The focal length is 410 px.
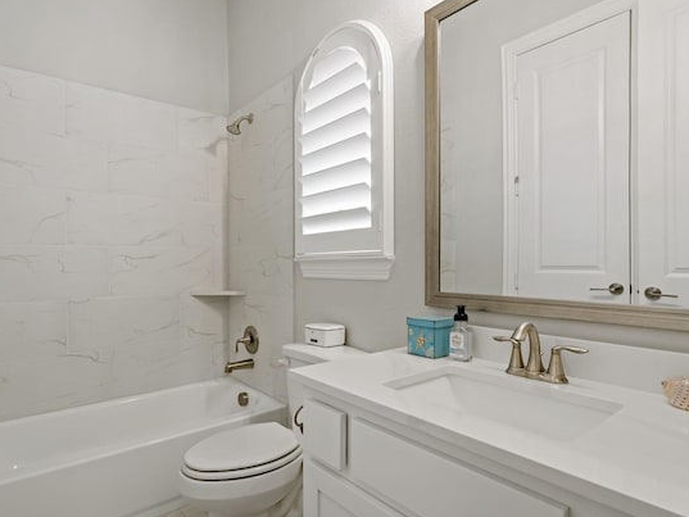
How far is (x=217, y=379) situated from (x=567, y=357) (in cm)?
202

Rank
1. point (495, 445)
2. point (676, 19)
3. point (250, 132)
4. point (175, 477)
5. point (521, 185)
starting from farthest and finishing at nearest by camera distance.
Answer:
point (250, 132) > point (175, 477) > point (521, 185) > point (676, 19) > point (495, 445)

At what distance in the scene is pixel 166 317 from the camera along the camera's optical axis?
2.29 metres

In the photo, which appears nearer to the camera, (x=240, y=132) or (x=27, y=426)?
(x=27, y=426)

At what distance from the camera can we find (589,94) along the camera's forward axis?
99cm

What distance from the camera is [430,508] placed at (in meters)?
0.71

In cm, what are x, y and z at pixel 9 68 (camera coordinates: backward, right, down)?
(-184, -153, -87)

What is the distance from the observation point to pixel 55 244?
195 centimetres

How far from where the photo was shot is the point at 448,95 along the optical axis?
1.30 metres

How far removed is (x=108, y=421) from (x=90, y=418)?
84 mm

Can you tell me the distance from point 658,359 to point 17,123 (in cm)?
252

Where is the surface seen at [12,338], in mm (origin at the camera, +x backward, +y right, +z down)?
(-1843, -1520, 363)

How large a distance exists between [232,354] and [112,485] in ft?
3.25

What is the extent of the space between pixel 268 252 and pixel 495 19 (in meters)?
1.44

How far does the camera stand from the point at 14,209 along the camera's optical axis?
6.07 ft

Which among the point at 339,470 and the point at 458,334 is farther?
the point at 458,334

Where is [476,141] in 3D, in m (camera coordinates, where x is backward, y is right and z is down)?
(-1.23, 0.39, -0.34)

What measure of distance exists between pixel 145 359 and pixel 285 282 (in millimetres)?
909

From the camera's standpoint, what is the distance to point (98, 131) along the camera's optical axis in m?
2.07

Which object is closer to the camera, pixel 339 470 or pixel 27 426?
pixel 339 470

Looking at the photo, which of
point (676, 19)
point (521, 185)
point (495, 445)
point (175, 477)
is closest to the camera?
point (495, 445)

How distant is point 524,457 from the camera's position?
58cm

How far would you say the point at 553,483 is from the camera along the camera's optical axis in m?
0.56
